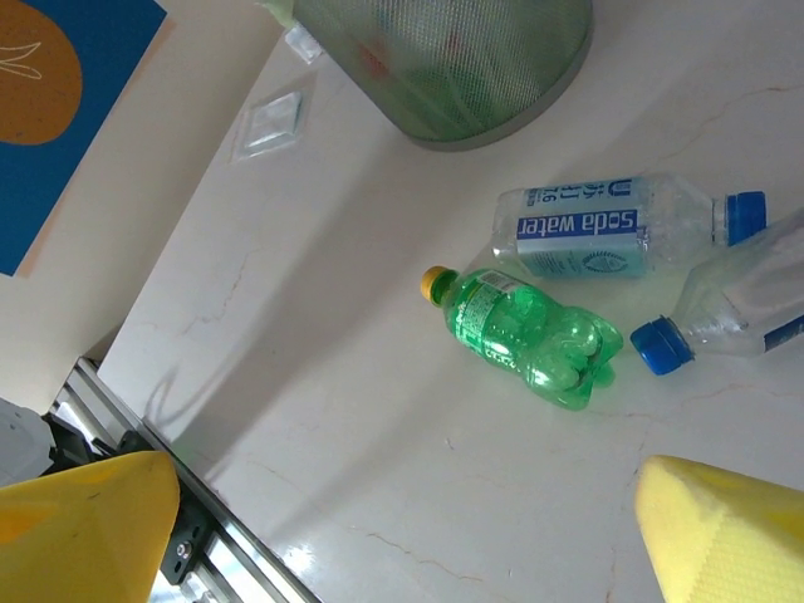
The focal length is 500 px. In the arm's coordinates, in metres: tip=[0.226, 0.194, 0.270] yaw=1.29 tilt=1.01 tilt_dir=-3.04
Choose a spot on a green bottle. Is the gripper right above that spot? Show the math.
Green bottle: at (534, 337)
Going straight down, the gripper lands at: (623, 517)
Gap right in the image ≈ -0.025 m
Gap up in the image ≈ 0.102 m
Image right, in the arm's axes = (cos(yaw), sin(yaw)) = (cos(1.29), sin(1.29)) = (0.277, 0.961)
Image up, in the arm's axes = (-sin(yaw), cos(yaw)) = (-0.961, 0.277)
Move = gap right × image right + gap up × image up = -0.025 × (0.277, 0.961) + 0.102 × (-0.961, 0.277) = (-0.105, 0.004) m
Target = tip + move = (0.226, 0.194) + (-0.105, 0.004) = (0.121, 0.198) m
Length of the move = √((-0.105)² + 0.004²) = 0.105 m
Lined up (within 0.02 m)? 0.105 ≥ 0.02, so no
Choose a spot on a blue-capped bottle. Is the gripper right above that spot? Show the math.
Blue-capped bottle: at (741, 308)
Going straight down, the gripper lands at: (623, 517)
Gap right in the image ≈ 0.084 m
Gap up in the image ≈ 0.100 m
Image right, in the arm's axes = (cos(yaw), sin(yaw)) = (cos(1.29), sin(1.29)) = (0.277, 0.961)
Image up, in the arm's axes = (-sin(yaw), cos(yaw)) = (-0.961, 0.277)
Move = gap right × image right + gap up × image up = 0.084 × (0.277, 0.961) + 0.100 × (-0.961, 0.277) = (-0.073, 0.108) m
Target = tip + move = (0.226, 0.194) + (-0.073, 0.108) = (0.153, 0.302) m
Length of the move = √((-0.073)² + 0.108²) = 0.130 m
Lined up (within 0.02 m)? 0.130 ≥ 0.02, so no
